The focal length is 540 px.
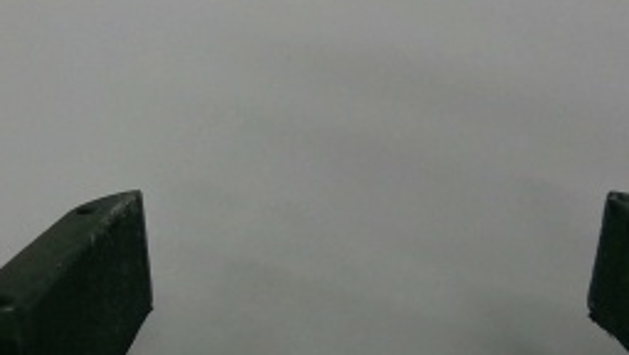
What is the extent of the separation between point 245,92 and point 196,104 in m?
0.014

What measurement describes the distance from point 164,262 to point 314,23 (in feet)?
0.276

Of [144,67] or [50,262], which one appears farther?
[144,67]

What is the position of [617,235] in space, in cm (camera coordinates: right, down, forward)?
(4.8, 0.9, 8.4)

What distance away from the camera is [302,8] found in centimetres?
16.5

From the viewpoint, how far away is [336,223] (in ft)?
0.415

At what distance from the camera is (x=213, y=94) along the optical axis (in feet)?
0.480

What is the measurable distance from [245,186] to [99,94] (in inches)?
1.97

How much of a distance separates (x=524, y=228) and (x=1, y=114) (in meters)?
0.136

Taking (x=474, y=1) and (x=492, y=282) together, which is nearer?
(x=492, y=282)

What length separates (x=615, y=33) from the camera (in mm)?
162

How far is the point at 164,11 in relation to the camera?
16.3 cm

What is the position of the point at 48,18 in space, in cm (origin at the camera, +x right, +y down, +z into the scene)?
(-7.9, -4.8, 16.1)

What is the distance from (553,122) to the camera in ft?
0.469

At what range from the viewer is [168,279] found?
0.119 m

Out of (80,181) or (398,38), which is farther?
(398,38)

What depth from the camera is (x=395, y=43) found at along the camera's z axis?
15.8 centimetres

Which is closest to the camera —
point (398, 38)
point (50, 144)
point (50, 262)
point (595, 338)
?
point (50, 262)

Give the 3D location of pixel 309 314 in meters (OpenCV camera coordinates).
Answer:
(-0.001, 0.029, 0.115)

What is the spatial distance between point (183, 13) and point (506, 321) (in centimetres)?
12.4

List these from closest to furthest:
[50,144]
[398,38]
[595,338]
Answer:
[595,338] < [50,144] < [398,38]

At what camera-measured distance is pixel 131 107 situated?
14.4 cm

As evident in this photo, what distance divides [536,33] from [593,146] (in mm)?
42
